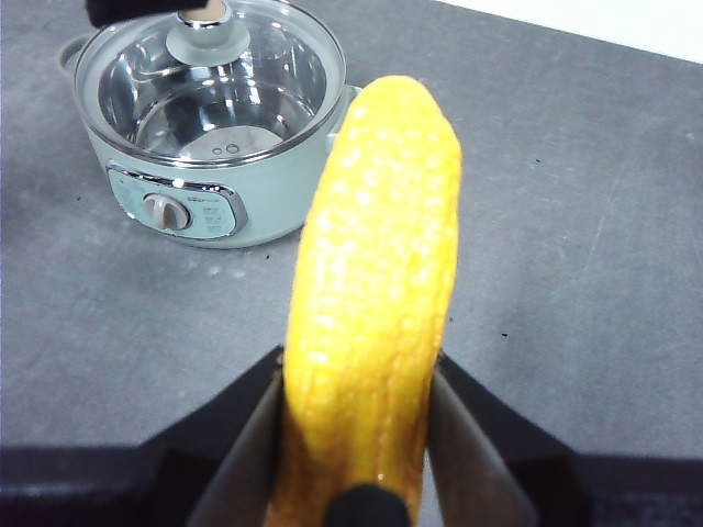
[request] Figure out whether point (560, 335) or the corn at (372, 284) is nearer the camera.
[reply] corn at (372, 284)
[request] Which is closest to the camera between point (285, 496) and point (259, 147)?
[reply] point (285, 496)
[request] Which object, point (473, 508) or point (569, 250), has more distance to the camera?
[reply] point (569, 250)
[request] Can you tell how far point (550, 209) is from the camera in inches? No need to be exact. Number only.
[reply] 22
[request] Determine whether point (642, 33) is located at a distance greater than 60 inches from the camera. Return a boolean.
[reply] False
